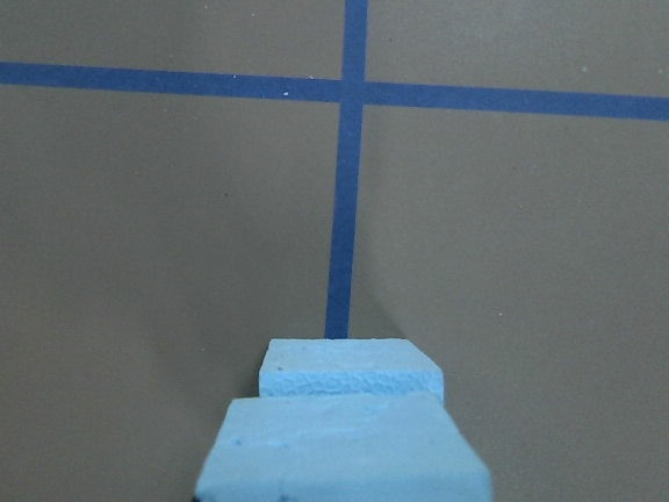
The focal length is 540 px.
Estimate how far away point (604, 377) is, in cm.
22.7
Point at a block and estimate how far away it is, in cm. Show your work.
Position in the image: (355, 446)
Endpoints: (214, 447), (468, 447)
Apparent size = 468 - 214 = 254 px
Real size ≈ 6.2 cm
Depth = focal length · real size / apparent size = 540 · 6.2 / 254 = 13.2 cm
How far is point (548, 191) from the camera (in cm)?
23.0
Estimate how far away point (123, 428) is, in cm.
23.3
